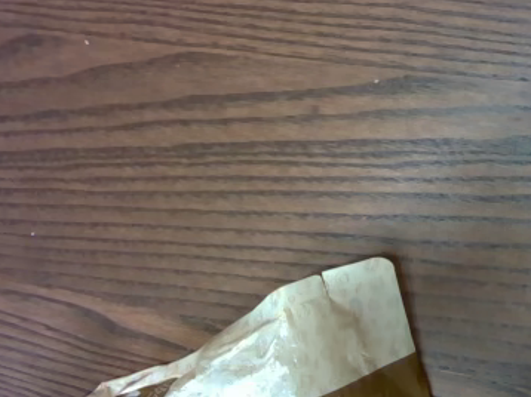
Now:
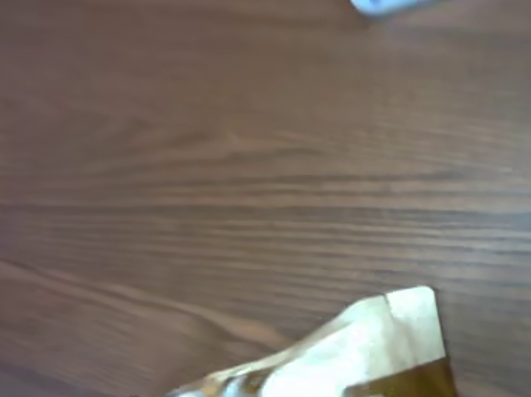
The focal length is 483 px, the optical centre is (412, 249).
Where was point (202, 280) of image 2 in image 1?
[72, 256]
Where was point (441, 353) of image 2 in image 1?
[409, 348]
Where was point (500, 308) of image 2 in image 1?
[490, 280]
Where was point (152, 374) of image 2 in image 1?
[26, 383]
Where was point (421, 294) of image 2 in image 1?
[375, 268]
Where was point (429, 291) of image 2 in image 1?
[386, 262]
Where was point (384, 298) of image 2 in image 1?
[321, 279]
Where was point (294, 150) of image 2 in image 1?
[174, 57]
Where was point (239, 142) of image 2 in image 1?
[93, 49]
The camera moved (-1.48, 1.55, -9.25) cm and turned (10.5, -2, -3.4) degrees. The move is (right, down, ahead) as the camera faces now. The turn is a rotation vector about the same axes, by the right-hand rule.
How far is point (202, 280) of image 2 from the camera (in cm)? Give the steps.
In image 1: (72, 256)
Lens distortion: small
With the camera's turn undone = (72, 256) rotated by (-10.5, 2, 3.4) degrees = (89, 325)
Disparity in x = 89 - 202 = -113 px
Pixels from centre = 89 - 412 = -323 px
Depth = (focal length · move right - pixels from centre · move ahead) / disparity = (483 · (-1.48) - (-323) · (-9.25)) / (-113) = (-714.84 - 2987.75) / (-113) = -3702.59 / (-113) = 32.8 cm
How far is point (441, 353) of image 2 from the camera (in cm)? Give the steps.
In image 1: (409, 348)
Lens distortion: small
With the camera's turn undone = (409, 348) rotated by (-10.5, 2, 3.4) degrees = (417, 445)
Disparity in y = 445 - 353 = 92 px
Pixels from centre = 445 - 249 = 196 px
Depth = (focal length · move down - pixels from centre · move ahead) / disparity = (483 · 1.55 - 196 · (-9.25)) / 92 = (748.65 - (-1813)) / 92 = 2561.65 / 92 = 27.8 cm
